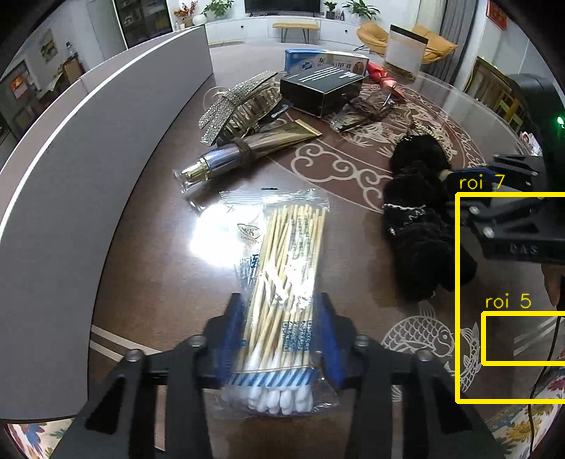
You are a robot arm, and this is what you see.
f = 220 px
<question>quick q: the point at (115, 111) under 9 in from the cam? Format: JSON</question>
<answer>{"result": true}</answer>
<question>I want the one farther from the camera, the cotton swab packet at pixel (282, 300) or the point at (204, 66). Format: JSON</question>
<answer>{"result": "point at (204, 66)"}</answer>
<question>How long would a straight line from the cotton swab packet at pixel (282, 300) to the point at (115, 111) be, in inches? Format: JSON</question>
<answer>{"result_in": 7.8}</answer>
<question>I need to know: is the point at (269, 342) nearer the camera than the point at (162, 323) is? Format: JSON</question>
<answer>{"result": true}</answer>
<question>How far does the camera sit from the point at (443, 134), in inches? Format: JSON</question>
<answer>{"result_in": 8.3}</answer>
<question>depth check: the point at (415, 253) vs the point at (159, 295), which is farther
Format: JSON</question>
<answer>{"result": "point at (159, 295)"}</answer>
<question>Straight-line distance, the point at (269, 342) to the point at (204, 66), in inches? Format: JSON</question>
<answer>{"result_in": 15.0}</answer>
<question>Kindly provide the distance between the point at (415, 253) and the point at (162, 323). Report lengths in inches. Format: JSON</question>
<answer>{"result_in": 6.5}</answer>
